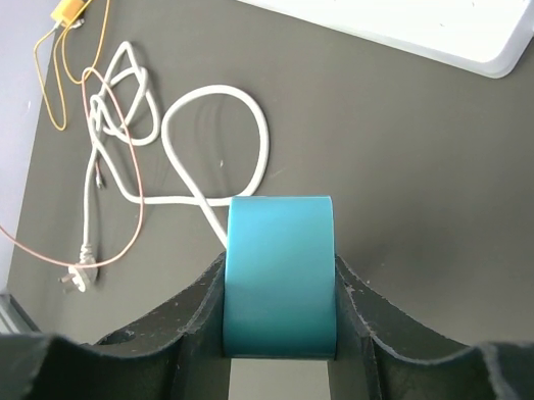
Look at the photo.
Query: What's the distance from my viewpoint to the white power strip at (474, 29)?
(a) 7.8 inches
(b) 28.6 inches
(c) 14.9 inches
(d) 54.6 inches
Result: a
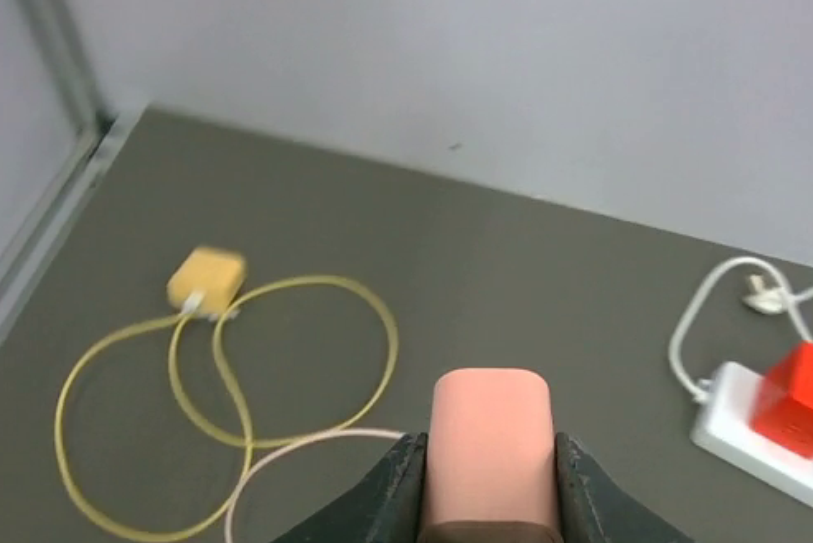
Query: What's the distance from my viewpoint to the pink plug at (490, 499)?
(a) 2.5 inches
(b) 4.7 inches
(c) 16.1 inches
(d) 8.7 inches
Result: b
